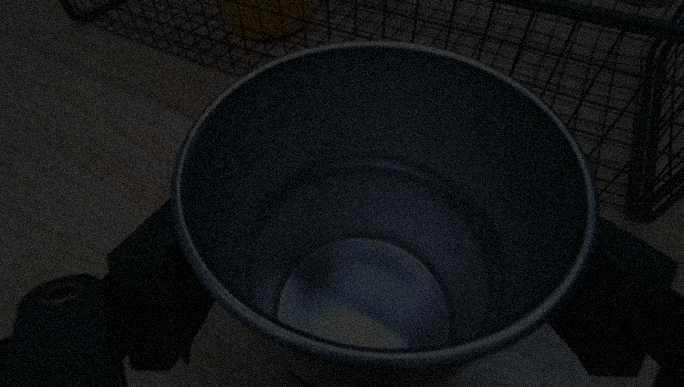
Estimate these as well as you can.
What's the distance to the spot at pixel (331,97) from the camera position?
Its depth is about 3.7 inches.
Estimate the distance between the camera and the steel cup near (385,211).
The depth is 4.6 inches.
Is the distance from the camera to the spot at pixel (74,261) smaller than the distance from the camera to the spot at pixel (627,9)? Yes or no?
yes
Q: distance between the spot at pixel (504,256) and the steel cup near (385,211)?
The distance is about 1.5 inches.
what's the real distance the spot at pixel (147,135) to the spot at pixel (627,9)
~13.0 inches
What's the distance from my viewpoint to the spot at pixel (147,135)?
It's about 7.9 inches away.
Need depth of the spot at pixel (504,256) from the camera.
It's roughly 3.6 inches from the lens.
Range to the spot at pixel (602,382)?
4.9 inches.
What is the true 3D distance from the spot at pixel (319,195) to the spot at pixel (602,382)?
The distance is about 4.4 inches.
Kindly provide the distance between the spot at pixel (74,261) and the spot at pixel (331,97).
Just about 5.3 inches.
